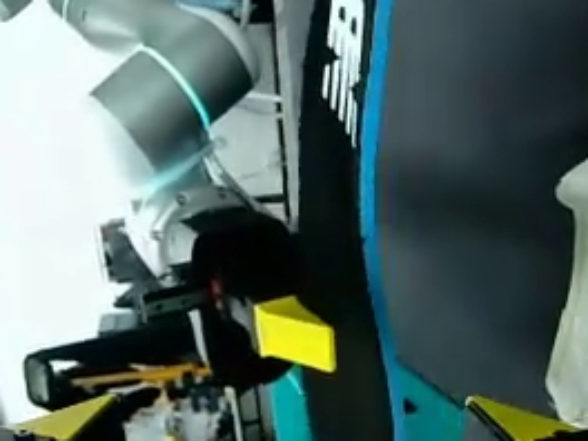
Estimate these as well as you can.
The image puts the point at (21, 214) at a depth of 107.0 inches.
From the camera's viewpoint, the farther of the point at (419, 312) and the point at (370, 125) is the point at (419, 312).
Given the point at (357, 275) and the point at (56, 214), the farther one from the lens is the point at (56, 214).
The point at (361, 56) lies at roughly 5.4 inches from the camera.
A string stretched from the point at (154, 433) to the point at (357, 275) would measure 137.3 inches.
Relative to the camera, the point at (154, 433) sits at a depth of 122.1 inches.
